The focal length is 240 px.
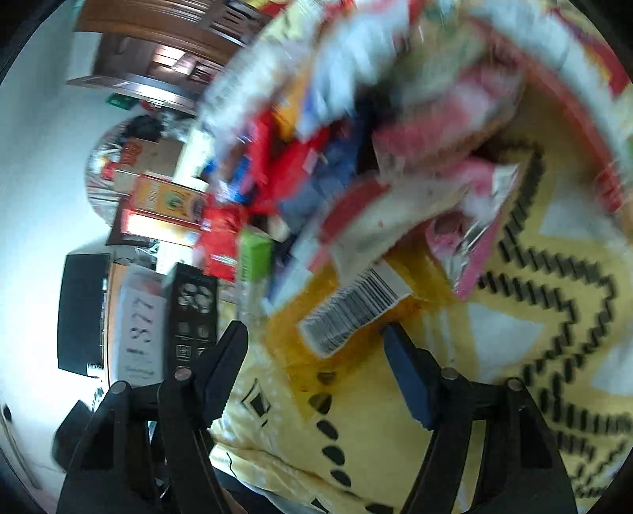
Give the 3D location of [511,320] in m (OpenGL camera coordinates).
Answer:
(0.097, -0.029, -0.090)

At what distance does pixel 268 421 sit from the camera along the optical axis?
0.644 ft

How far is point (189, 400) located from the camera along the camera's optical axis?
6.4 cm

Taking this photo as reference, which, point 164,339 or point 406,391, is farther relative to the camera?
point 164,339

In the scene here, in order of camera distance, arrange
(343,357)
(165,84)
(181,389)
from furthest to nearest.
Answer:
(165,84) > (343,357) > (181,389)

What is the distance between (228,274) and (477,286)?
0.247 meters

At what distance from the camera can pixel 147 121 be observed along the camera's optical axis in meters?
1.541

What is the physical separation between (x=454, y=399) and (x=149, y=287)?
0.352m

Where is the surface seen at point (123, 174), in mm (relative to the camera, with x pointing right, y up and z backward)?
(-1420, 654, -1273)

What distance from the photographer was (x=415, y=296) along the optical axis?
122 millimetres

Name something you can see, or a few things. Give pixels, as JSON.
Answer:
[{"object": "yellow barcoded packet", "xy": [348, 316]}]

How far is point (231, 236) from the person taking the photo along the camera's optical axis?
249 millimetres

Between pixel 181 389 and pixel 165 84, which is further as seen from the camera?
pixel 165 84

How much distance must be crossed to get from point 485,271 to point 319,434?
16.3 cm

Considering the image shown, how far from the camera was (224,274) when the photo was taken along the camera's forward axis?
272 millimetres

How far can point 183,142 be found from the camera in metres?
1.650

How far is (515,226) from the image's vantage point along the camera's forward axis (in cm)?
9.5

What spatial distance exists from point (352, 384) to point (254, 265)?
0.422 ft
